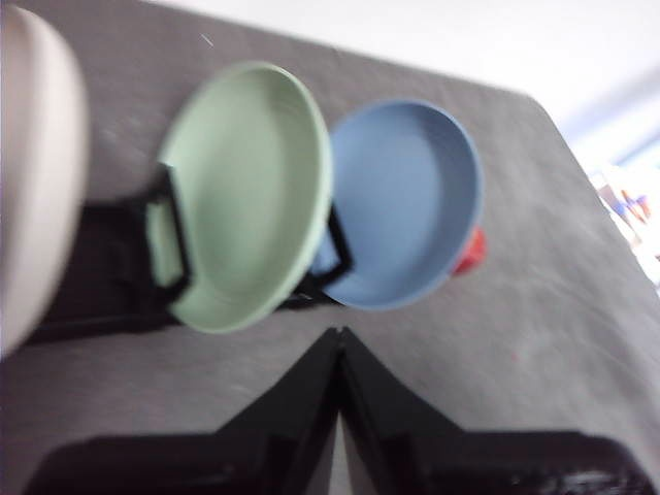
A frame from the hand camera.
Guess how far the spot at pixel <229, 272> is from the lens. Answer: 35 cm
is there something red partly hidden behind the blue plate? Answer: yes, there is
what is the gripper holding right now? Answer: nothing, it's empty
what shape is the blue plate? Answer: round
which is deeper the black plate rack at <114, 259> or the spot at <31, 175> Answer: the black plate rack
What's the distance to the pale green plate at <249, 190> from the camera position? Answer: 36 cm
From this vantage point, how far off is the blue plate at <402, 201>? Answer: 45 cm
